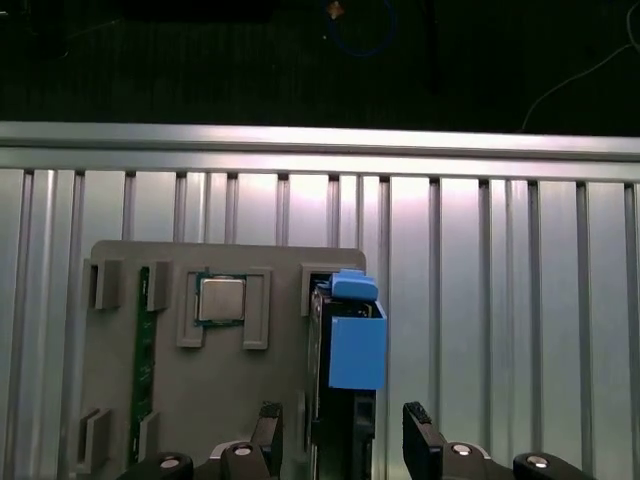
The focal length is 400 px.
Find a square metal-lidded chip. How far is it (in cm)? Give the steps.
Location: (221, 304)
Endpoints: (199, 300), (244, 300)
Apparent size = 244 - 199 = 45 px
Actual size ~ 3.2 cm
Depth = focal length * actual size / apparent size = 400 * 3.2 / 45 = 28.4 cm
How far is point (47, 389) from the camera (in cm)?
29.3
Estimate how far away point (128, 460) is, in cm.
26.4
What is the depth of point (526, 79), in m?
1.133
